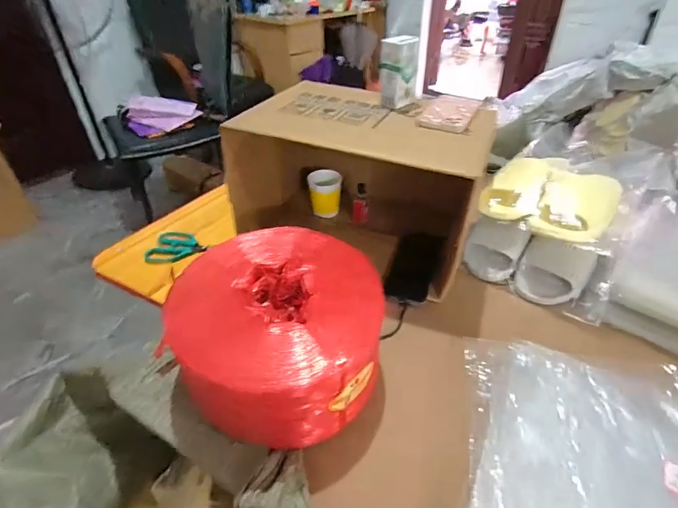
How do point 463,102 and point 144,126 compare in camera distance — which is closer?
point 463,102

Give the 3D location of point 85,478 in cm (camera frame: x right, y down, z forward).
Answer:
(-37.6, 33.7, 63.8)

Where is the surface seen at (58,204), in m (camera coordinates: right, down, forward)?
(-1.213, -0.219, 1.872)

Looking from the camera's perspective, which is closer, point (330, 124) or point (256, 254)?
point (256, 254)

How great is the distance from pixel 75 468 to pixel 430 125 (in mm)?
771

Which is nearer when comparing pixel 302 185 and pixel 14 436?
pixel 14 436

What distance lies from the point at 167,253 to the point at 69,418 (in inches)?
12.64

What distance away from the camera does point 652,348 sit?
602 mm

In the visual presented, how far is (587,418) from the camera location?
49.4 centimetres

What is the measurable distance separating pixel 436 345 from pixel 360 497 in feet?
0.772

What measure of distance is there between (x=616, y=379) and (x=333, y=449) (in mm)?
412

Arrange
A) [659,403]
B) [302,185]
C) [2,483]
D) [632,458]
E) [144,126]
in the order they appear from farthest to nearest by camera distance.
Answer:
[144,126], [302,185], [2,483], [659,403], [632,458]

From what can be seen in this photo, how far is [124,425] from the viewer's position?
74.8cm

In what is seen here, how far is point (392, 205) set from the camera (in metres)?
0.783

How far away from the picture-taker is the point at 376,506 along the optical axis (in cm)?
52.8

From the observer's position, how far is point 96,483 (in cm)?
63.5

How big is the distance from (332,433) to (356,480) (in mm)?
115

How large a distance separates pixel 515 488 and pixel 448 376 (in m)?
0.183

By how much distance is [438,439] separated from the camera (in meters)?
0.556

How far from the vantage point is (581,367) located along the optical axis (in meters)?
0.551

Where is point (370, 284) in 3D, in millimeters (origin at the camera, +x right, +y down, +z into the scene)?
(42, 39, 518)

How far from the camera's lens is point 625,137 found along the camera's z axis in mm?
2286

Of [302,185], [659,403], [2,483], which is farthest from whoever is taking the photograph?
[302,185]
